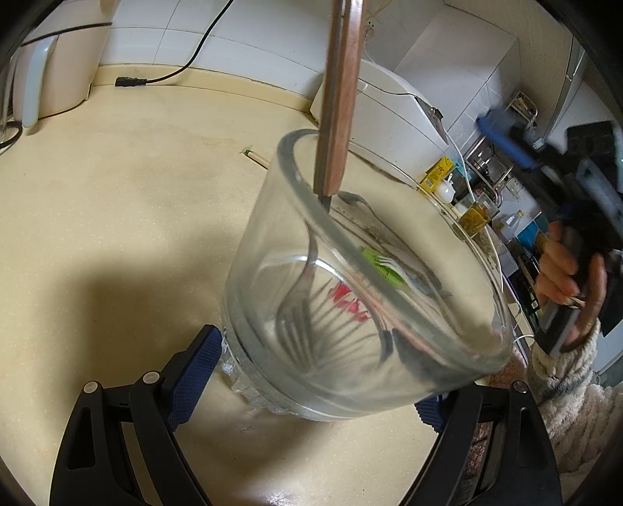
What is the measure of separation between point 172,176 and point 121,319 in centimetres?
13.8

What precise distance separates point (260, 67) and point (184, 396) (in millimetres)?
602

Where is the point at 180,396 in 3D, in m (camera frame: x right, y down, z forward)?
(-0.042, 0.045, 0.064)

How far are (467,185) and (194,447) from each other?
2.478ft

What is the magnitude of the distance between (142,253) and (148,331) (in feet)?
0.172

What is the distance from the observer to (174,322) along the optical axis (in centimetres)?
11.4

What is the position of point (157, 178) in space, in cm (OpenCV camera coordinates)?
(-12.9, -7.4, 17.1)

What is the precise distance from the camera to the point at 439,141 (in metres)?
0.386

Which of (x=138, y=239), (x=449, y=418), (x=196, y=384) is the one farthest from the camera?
(x=138, y=239)

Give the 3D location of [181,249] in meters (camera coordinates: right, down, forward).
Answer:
(-0.083, -0.009, 0.145)

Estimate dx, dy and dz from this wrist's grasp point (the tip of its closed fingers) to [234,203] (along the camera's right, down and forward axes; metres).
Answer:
(-0.061, -0.088, 0.069)

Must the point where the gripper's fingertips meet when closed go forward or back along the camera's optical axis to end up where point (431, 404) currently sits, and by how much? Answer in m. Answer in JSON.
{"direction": "back", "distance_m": 0.065}

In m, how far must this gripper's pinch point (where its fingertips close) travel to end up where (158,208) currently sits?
0.137

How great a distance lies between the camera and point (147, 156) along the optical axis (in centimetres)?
18.1

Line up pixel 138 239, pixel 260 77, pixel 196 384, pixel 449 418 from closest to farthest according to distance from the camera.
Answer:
pixel 449 418 → pixel 196 384 → pixel 138 239 → pixel 260 77

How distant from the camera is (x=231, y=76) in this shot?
0.388 m

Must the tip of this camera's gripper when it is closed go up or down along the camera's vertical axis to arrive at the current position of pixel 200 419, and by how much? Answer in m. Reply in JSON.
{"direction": "down", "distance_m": 0.040}

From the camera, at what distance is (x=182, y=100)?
0.299 m

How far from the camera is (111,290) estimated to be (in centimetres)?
10.2

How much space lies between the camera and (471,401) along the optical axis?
0.053 meters

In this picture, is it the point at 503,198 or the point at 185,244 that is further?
the point at 503,198

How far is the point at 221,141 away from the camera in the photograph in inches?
10.25

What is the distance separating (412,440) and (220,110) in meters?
0.495

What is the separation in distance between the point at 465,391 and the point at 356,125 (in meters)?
0.492

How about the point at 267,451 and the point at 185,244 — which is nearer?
the point at 267,451

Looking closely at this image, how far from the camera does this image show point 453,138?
22.01 inches

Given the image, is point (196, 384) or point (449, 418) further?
point (196, 384)
